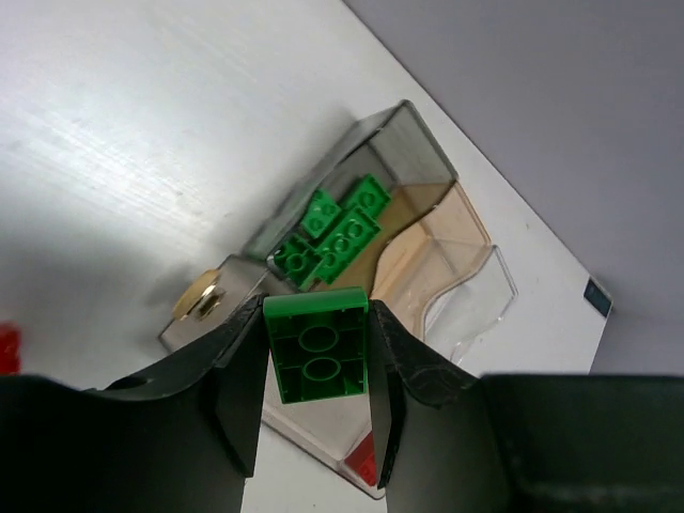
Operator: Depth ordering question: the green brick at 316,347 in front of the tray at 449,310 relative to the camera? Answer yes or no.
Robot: Yes.
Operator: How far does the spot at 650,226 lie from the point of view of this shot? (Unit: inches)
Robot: Maybe 17.9 inches.
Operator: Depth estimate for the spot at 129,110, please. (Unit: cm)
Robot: 26.1 centimeters, roughly.
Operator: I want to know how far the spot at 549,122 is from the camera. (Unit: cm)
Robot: Approximately 37.0 centimeters.
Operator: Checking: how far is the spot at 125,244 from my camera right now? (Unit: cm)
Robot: Approximately 27.0 centimeters.
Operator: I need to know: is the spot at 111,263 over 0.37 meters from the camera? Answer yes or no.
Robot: No.
